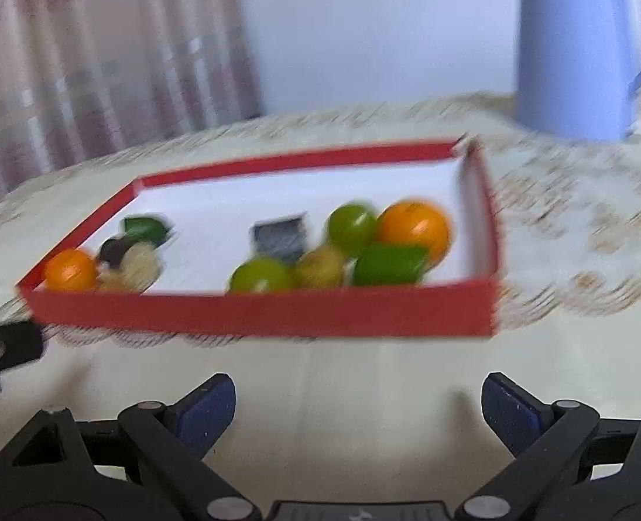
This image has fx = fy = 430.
Depth of the spot at (492, 84) from the viewer?
I'd say 98.6cm.
In this image, which is closer: the spot at (63, 343) or the spot at (607, 79)?
the spot at (63, 343)
how far away is the spot at (465, 468) from the camera in this shot
About 14.2cm.
Give the depth of the spot at (573, 194) relative to the camera.
Roughly 30.1cm from the viewpoint.
Depth-wise, the spot at (593, 438) or the spot at (445, 458): which comes first?
Looks like the spot at (593, 438).
Compute the norm of the vector from the spot at (465, 468) to the spot at (63, 343).
Close to 25.1cm.
Now find how far the spot at (607, 79) is from the spot at (445, 458).
They're about 43.1cm apart.
